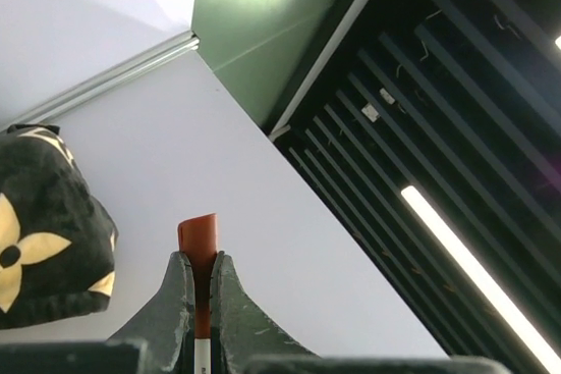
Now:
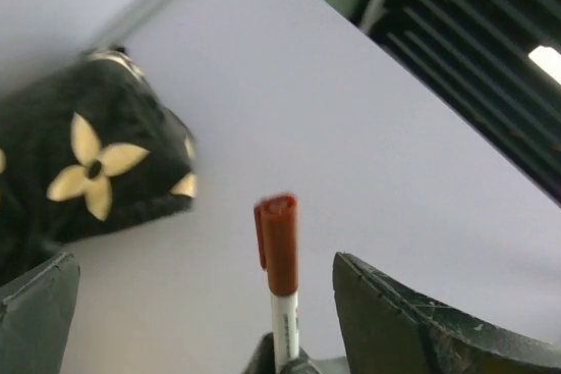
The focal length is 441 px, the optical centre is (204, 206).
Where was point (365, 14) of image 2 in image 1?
[274, 129]
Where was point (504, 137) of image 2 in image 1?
[377, 255]
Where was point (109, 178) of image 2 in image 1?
[23, 267]
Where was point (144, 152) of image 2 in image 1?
[66, 243]
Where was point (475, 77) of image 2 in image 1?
[358, 201]
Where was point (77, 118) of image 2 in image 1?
[1, 199]
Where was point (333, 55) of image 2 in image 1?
[258, 174]
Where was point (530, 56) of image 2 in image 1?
[402, 193]
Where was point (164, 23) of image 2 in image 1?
[103, 113]
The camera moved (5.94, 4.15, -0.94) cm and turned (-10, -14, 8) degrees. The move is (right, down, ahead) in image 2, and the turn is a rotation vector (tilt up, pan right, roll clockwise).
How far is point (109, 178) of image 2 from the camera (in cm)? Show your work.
Same point in image 1: (23, 267)
Lens distortion: small
Corrected for the turn = (23, 267) rotated by (10, 14, -8) degrees = (145, 204)
Parallax in x = 145 − 109 = 36 px
Pixels from centre = 145 − 204 = -59 px
Depth = (focal length × move right − pixels from centre × move ahead) / parallax = (441 × 5.94 − (-59) × (-0.94)) / 36 = (2619.54 − 55.46) / 36 = 2564.08 / 36 = 71.2 cm
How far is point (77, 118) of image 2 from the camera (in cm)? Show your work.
Same point in image 1: (1, 199)
Lens distortion: small
Corrected for the turn = (1, 199) rotated by (10, 14, -8) degrees = (114, 144)
Parallax in x = 114 − 77 = 37 px
Pixels from centre = 114 − 204 = -90 px
Depth = (focal length × move right − pixels from centre × move ahead) / parallax = (441 × 5.94 − (-90) × (-0.94)) / 37 = (2619.54 − 84.6) / 37 = 2534.94 / 37 = 68.5 cm
